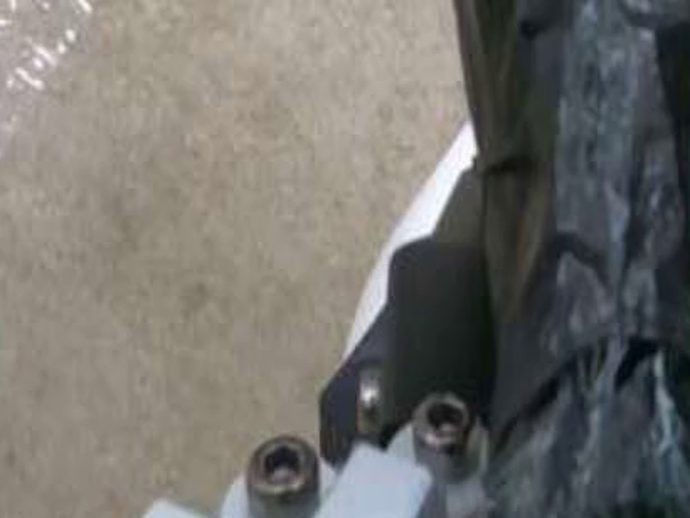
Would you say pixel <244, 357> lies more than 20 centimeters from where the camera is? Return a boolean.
true

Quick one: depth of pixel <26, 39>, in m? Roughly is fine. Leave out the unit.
0.48

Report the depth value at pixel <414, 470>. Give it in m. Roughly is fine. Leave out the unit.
0.09

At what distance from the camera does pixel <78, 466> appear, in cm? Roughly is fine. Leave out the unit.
42

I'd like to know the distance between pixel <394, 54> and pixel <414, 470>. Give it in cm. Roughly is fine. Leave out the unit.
48

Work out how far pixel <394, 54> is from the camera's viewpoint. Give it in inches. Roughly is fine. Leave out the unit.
22

